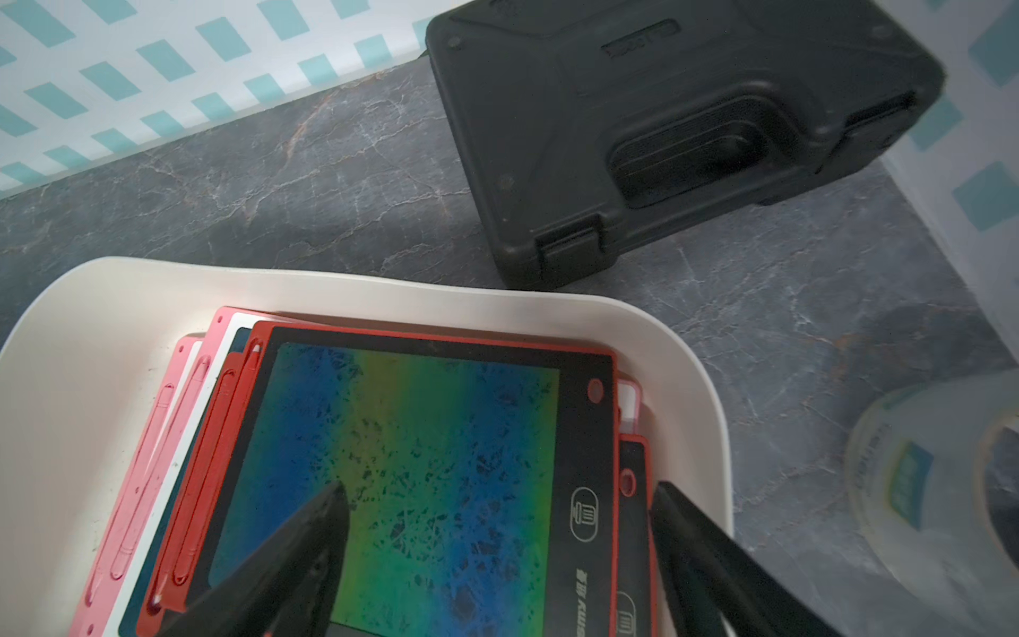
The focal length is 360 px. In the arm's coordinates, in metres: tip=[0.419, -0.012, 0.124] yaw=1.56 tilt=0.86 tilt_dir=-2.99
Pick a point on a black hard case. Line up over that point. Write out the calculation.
Black hard case: at (662, 126)
Where the gripper would land: (537, 490)
Offset right in the picture ≈ 0.076 m
Offset up in the picture ≈ 0.170 m
Picture right, in the arm's axes = (cos(yaw), sin(yaw)) = (cos(1.56), sin(1.56)) = (0.011, 1.000)
Picture up, in the arm's axes = (-sin(yaw), cos(yaw)) = (-1.000, 0.011)
Move = offset right · picture right + offset up · picture up = 0.076 · (0.011, 1.000) + 0.170 · (-1.000, 0.011) = (-0.169, 0.078) m
New position = tip + move = (0.419, -0.012) + (-0.169, 0.078) = (0.250, 0.066) m
Length of the move = √((-0.169)² + 0.078²) = 0.186 m
Lined up before the move (within 0.02 m)? 0.186 ≥ 0.02, so no
